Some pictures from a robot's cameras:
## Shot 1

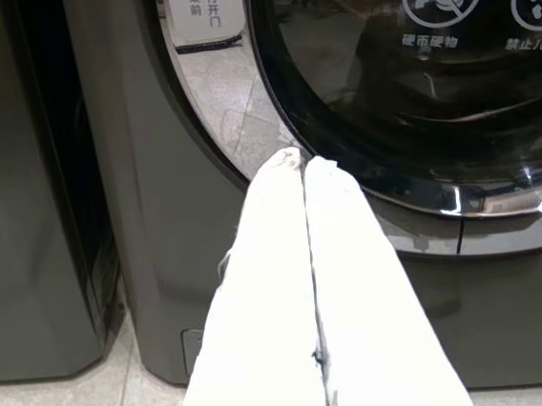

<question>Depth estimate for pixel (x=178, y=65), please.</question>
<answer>About 17.8 in.</answer>
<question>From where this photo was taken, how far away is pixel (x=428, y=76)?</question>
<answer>About 18.9 in.</answer>
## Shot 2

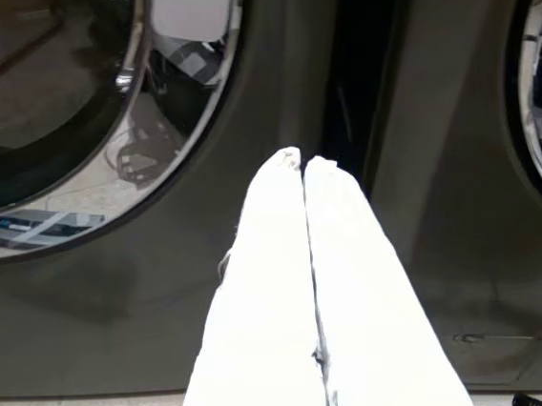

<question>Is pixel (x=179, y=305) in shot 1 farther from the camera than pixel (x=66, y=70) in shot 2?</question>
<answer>Yes.</answer>
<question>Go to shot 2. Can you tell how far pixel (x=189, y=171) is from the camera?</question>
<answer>About 20.4 in.</answer>
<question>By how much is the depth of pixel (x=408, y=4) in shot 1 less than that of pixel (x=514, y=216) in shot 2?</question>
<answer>5.2 in.</answer>
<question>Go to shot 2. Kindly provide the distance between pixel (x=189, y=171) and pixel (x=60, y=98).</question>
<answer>About 4.6 in.</answer>
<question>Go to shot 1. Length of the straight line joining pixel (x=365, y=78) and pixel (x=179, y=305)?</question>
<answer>About 12.9 in.</answer>
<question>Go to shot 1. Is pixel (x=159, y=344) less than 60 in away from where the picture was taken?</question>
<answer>Yes.</answer>
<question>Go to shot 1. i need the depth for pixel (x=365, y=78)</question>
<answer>About 18.9 in.</answer>
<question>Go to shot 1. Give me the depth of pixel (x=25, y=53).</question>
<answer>About 19.3 in.</answer>
